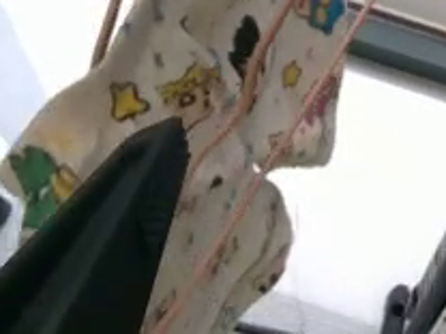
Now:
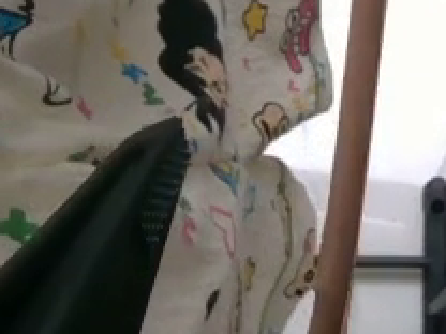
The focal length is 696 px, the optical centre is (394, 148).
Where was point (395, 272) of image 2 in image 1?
out of view
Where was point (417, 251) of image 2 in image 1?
out of view
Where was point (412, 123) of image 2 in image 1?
[389, 233]
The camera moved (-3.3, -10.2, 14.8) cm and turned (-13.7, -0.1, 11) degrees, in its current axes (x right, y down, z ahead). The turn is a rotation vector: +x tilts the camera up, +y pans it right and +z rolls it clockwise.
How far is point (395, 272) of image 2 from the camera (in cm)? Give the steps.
In image 1: out of view, so can't triangulate
Depth ≈ 99.5 cm
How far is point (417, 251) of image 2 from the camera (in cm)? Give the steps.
In image 1: out of view, so can't triangulate
Depth ≈ 100.1 cm
